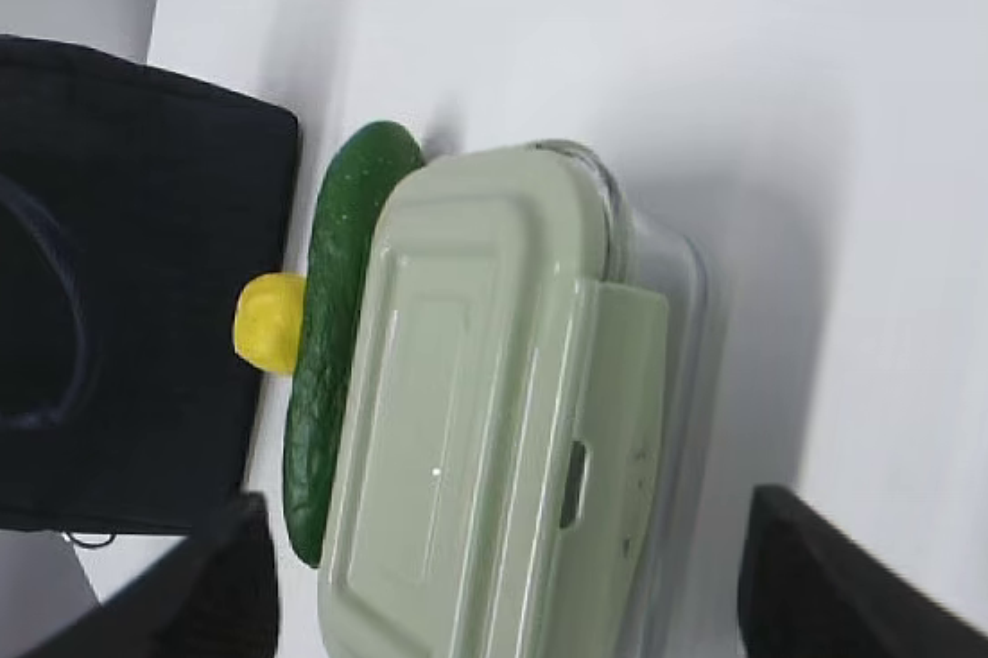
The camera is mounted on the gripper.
Input: lateral offset of the cucumber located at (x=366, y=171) from the end effector's fingertips.
1: 5 centimetres to the left
2: 5 centimetres to the right
Output: 1
Input: How far must you still advance to be level with the cucumber?
1: 13 centimetres
2: 42 centimetres
3: 75 centimetres
4: 23 centimetres
Output: 4
